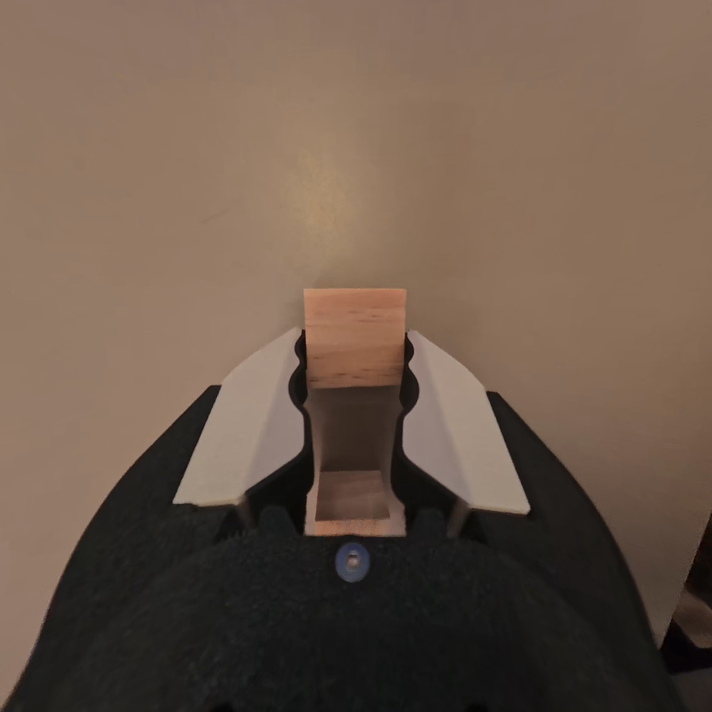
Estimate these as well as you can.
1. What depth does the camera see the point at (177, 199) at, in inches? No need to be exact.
6 inches
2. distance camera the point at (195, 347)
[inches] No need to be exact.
6 inches
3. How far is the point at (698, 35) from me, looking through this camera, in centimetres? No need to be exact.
13 centimetres
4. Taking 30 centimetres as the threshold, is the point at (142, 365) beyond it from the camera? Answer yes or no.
no
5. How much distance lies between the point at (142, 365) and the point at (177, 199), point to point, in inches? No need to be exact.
3 inches
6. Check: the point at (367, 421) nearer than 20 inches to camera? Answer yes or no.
yes
